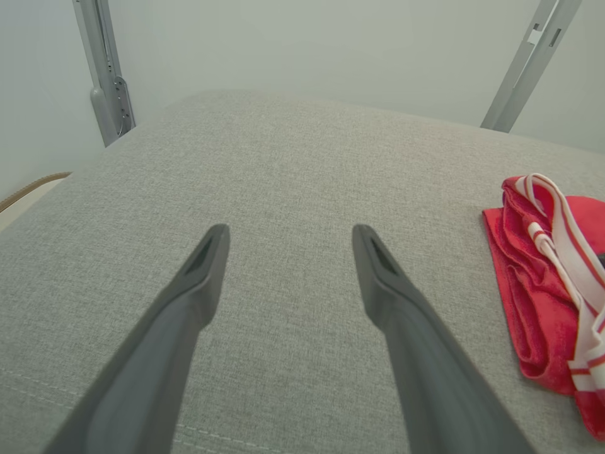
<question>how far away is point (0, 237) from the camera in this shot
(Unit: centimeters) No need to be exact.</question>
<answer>23 cm.</answer>
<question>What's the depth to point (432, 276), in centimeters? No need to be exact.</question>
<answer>About 23 cm.</answer>
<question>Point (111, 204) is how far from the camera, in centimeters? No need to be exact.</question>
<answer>I'd say 25 cm.</answer>
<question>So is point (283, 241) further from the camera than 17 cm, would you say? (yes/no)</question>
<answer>yes</answer>
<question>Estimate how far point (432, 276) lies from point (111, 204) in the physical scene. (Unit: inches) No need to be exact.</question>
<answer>Just about 10 in.</answer>
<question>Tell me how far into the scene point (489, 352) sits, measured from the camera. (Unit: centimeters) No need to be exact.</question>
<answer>20 cm from the camera.</answer>
